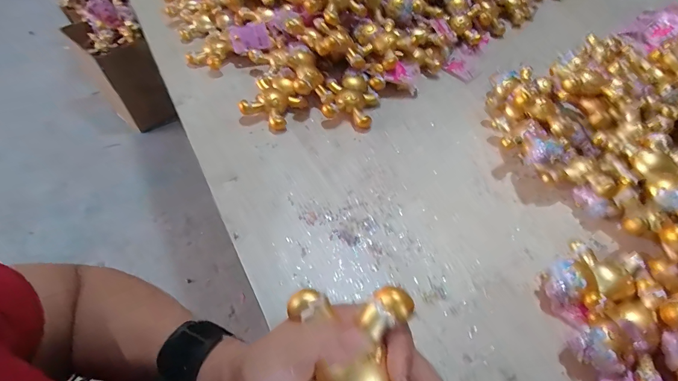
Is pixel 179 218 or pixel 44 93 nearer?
pixel 179 218

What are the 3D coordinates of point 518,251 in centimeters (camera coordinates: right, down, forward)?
(21.0, 7.1, 40.3)

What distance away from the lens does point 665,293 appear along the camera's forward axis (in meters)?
0.33

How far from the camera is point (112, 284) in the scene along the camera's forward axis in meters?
0.30

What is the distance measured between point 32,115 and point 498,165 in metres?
1.99

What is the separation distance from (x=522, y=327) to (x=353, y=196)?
236 mm

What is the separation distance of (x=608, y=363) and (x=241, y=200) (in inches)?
16.30

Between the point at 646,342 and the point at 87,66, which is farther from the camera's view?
the point at 87,66

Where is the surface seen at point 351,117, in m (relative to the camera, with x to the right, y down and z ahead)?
(0.019, -0.109, 0.524)

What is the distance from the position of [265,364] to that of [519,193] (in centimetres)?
39.1

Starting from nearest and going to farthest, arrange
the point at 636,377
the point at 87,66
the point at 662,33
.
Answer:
1. the point at 636,377
2. the point at 662,33
3. the point at 87,66

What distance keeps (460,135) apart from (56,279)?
50.3 centimetres

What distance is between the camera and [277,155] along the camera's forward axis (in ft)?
1.61

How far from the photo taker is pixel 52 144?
1.67m

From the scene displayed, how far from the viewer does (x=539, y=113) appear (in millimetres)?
473

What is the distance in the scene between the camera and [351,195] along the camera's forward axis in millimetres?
450

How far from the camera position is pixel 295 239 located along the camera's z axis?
0.41 m

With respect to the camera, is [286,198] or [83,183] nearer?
[286,198]

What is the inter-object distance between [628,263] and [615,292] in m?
0.05

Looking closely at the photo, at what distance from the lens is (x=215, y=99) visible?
570 millimetres

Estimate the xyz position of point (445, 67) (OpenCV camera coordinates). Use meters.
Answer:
(0.191, -0.218, 0.621)

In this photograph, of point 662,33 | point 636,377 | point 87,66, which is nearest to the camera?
point 636,377

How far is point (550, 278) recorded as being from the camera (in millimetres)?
359
